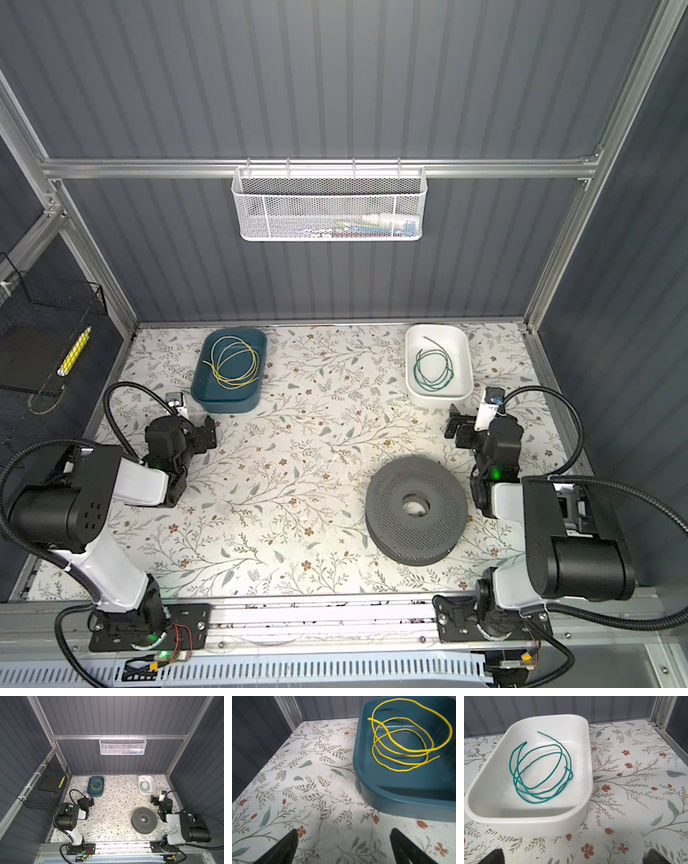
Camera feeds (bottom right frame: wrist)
From where the picture was taken, the white tray at (527, 826) is about 6 inches away.
Lining my fingers up with the white tray at (527, 826) takes a sideways move of 2 inches left.
